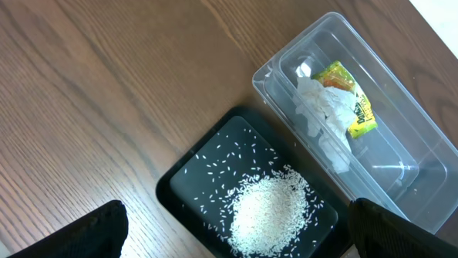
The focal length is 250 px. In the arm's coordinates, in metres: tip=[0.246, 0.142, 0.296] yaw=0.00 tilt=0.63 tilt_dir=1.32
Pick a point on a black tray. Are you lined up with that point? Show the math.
Black tray: pixel (182, 186)
Going straight down, the gripper lands at: (200, 174)
Error right in the picture ~ -0.027 m
Error up in the picture ~ -0.020 m
Picture right, in the arm's axes = (cos(yaw), sin(yaw)) = (cos(0.00), sin(0.00)) = (1.000, 0.000)
Picture up, in the arm's axes = (-sin(yaw), cos(yaw)) = (0.000, 1.000)
Move = error right * picture right + error up * picture up = -0.027 * (1.000, 0.000) + (-0.020) * (0.000, 1.000) = (-0.027, -0.020) m
Goal = tip + move = (0.246, 0.142) + (-0.027, -0.020) = (0.219, 0.122) m
Length of the move = sqrt((-0.027)**2 + (-0.020)**2) = 0.034 m
Lined up (within 0.02 m)? 0.034 >= 0.02, so no
